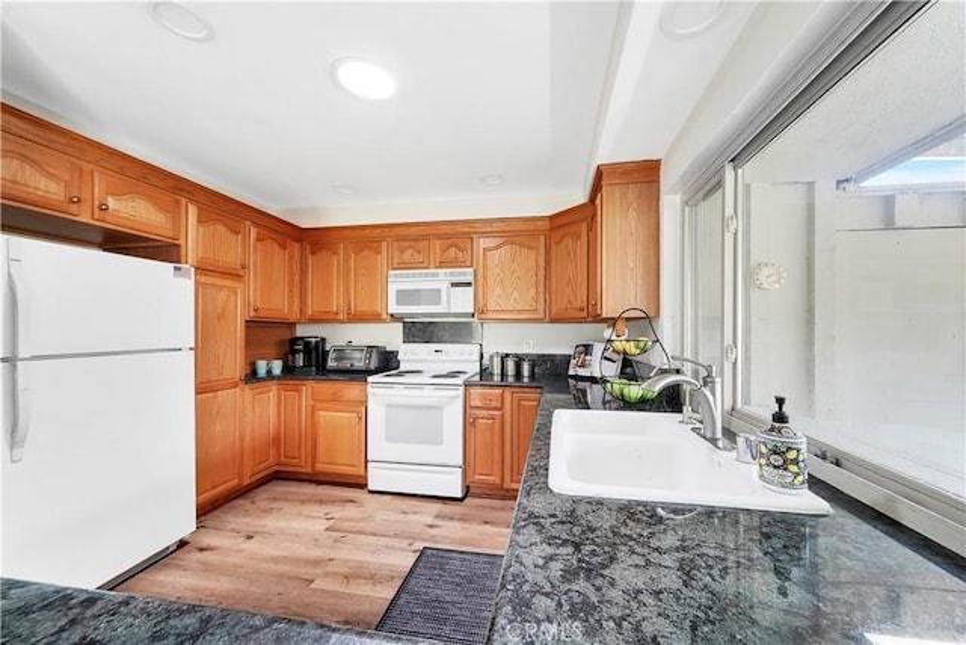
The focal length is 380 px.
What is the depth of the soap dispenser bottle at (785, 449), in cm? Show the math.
Endpoints: (780, 395), (783, 490)
True size ≈ 20.8 cm
Size in pixels = √((783 − 780)² + (490 − 395)²) = 95 px
Distance = focal length × true size ÷ size in pixels = 380 × 20.8 ÷ 95 = 83.2 cm
